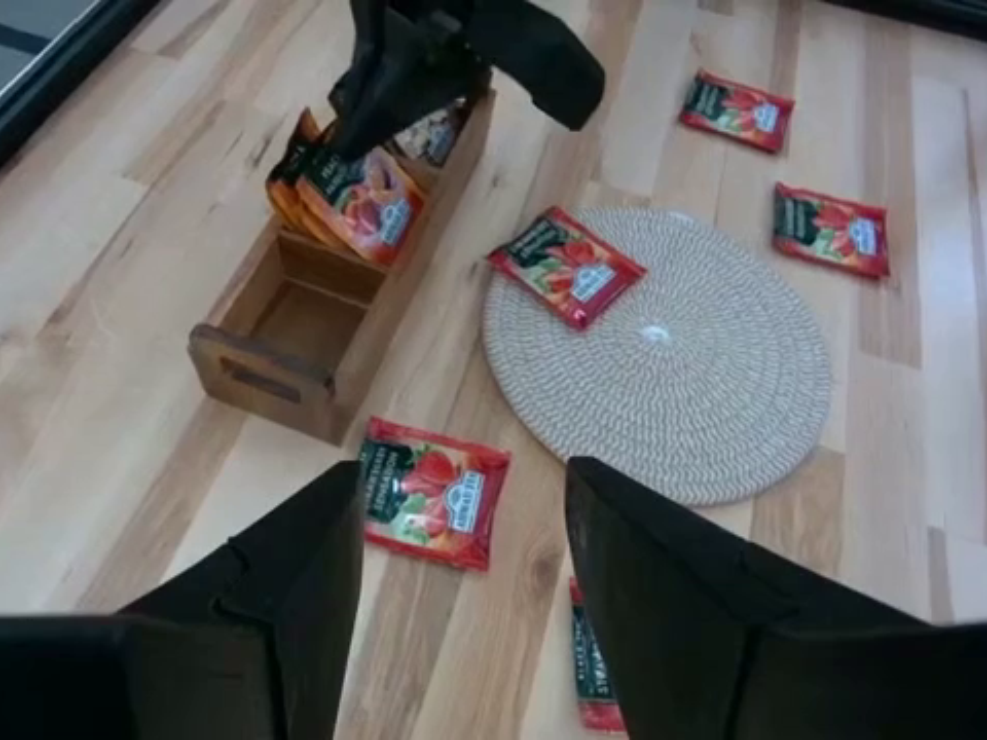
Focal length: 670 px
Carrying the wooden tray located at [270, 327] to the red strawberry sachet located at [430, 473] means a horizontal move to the right in the frame.
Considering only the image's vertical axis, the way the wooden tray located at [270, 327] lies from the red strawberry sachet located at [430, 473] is up.
